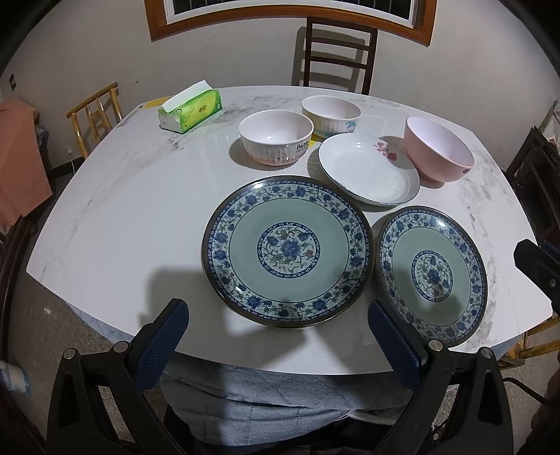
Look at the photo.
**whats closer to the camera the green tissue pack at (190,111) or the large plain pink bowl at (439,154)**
the large plain pink bowl

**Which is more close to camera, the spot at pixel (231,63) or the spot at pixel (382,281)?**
the spot at pixel (382,281)

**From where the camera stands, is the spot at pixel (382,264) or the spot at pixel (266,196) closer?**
the spot at pixel (382,264)

